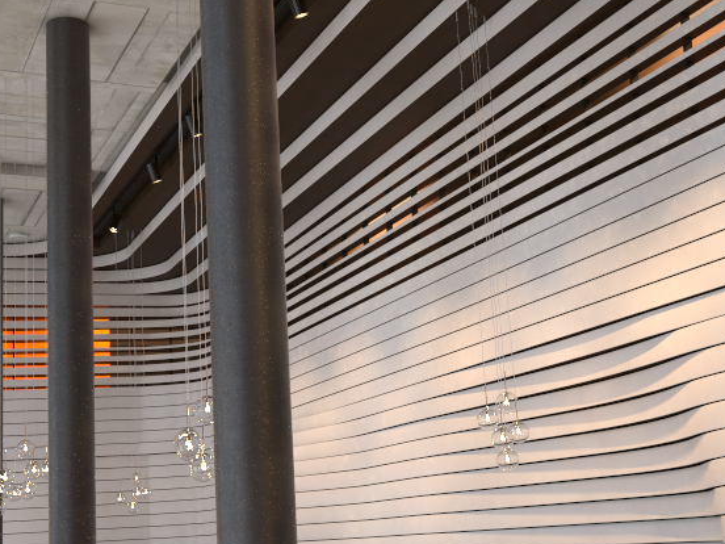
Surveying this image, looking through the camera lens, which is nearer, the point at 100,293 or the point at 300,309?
the point at 300,309

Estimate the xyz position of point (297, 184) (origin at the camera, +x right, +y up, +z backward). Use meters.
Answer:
(-0.76, 1.02, -13.60)

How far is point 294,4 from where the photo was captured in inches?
383

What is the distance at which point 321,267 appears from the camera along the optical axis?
14061 mm

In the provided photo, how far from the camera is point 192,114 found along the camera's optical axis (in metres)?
12.4

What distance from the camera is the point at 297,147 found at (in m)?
12.7

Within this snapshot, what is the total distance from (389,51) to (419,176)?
146cm

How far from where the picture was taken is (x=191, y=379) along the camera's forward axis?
17.6 metres

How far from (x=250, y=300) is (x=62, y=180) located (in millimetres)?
4854

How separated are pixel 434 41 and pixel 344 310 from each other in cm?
395

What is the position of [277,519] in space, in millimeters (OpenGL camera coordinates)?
(-388, -1135, -5263)

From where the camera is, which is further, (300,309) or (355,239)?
(300,309)

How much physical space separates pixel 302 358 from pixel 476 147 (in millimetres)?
4327

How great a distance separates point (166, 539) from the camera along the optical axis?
17170 mm

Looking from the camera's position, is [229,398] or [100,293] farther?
[100,293]

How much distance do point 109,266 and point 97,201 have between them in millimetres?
2790

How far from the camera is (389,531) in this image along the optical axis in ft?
38.1

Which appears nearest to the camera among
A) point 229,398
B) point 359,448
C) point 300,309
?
point 229,398

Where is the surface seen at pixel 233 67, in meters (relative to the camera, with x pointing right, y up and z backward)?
(-0.64, 1.00, -5.73)

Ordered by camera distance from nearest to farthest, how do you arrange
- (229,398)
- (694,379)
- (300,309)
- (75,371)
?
(229,398) → (694,379) → (75,371) → (300,309)

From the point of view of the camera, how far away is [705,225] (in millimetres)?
7652

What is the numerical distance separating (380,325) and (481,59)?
3.24 meters

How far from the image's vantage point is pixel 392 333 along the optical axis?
464 inches
